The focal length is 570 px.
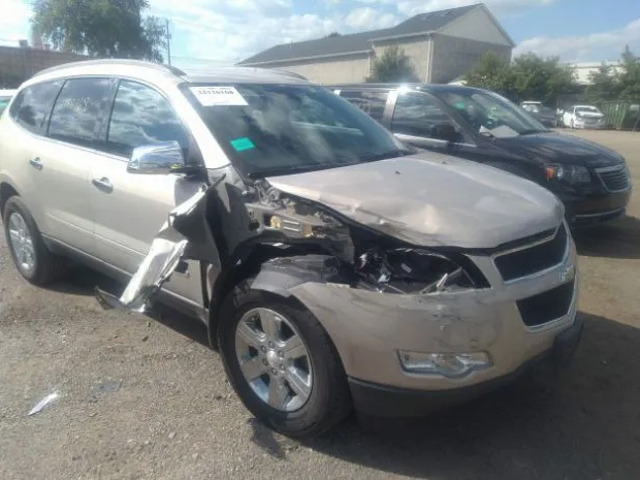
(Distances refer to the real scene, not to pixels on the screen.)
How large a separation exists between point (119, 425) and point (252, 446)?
2.47ft

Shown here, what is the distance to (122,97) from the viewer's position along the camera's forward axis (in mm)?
3828

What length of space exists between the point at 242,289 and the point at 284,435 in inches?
30.3

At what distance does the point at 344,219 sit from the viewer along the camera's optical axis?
265cm

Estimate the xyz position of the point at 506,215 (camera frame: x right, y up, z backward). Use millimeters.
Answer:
(888, 118, -2710)

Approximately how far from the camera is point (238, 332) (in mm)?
2966

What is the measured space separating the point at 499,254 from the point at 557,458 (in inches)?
41.4

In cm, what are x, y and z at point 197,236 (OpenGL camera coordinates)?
(-65, 2, -302)

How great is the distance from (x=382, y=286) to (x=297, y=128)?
59.6 inches

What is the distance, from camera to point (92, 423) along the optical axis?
3048 millimetres

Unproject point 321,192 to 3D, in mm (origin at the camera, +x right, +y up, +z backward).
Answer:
(8, 233, -2789)

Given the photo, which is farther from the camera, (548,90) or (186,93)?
(548,90)

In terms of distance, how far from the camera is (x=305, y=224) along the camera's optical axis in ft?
8.73

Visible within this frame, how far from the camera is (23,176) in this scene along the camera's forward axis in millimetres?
4635

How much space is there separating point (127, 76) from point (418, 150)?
2087 millimetres

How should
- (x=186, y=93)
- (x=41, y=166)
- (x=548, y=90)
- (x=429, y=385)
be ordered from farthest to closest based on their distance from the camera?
(x=548, y=90), (x=41, y=166), (x=186, y=93), (x=429, y=385)

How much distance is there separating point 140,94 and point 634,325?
385 cm

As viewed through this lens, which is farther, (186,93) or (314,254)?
(186,93)

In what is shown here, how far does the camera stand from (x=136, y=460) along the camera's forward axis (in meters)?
2.75

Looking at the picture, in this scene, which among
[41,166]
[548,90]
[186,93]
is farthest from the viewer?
[548,90]

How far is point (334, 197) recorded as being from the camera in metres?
2.73

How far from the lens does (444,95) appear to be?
6.83m

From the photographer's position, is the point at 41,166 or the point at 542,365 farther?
the point at 41,166
